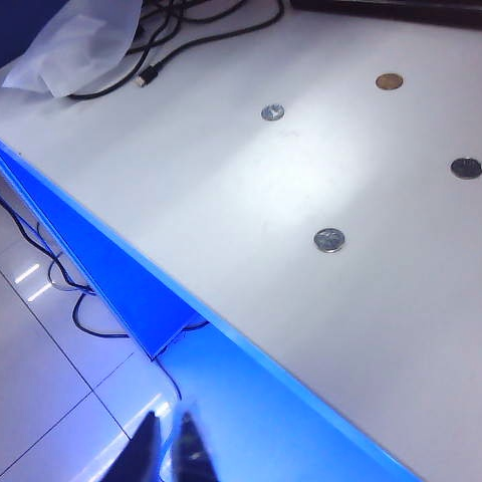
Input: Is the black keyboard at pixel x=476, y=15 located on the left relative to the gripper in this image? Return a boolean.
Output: False
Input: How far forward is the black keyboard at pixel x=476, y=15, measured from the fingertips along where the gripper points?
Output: 35.5 cm or so.
